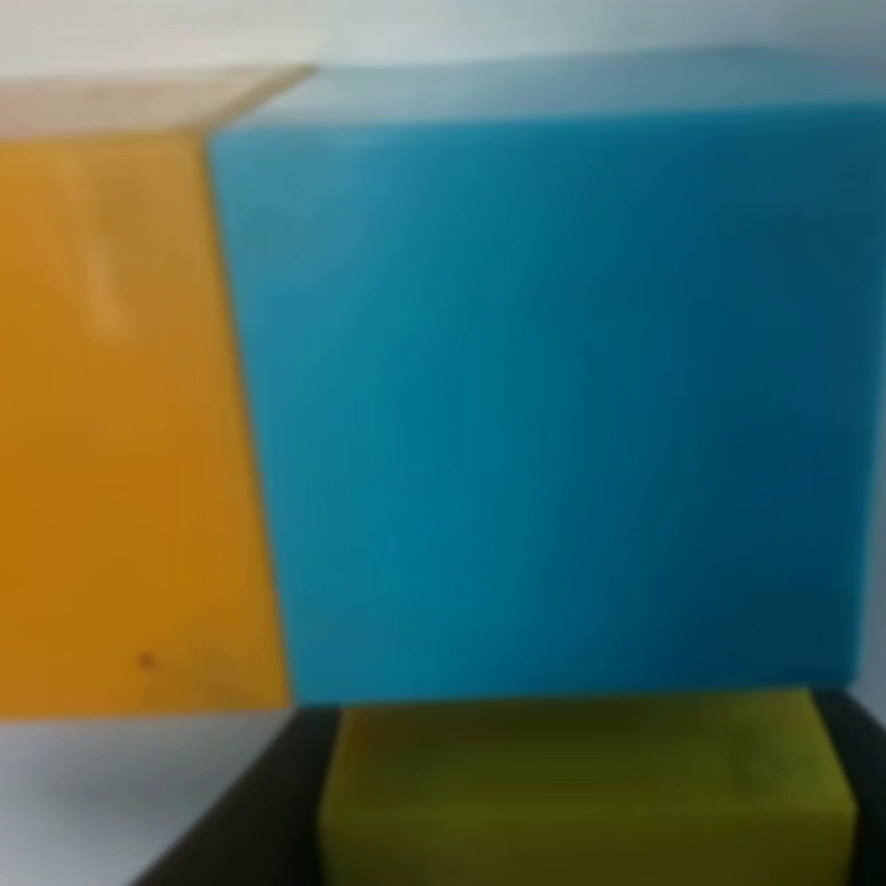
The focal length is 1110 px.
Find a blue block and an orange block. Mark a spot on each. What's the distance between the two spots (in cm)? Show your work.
Blue block: pixel (563, 381), depth ≈ 7.0 cm
Orange block: pixel (82, 416), depth ≈ 7.2 cm
Offset in the image plane ≈ 3.1 cm
Depth offset = 7.2 - 7.0 = 0.2 cm
Distance = √(offset in the image plane² + depth offset²) = √(3.1² + 0.2²) = 3.1 cm
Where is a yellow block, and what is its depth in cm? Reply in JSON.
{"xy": [586, 800], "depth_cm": 9.2}
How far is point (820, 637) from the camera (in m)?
0.078
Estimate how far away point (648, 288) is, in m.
0.068
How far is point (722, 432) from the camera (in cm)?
7.2
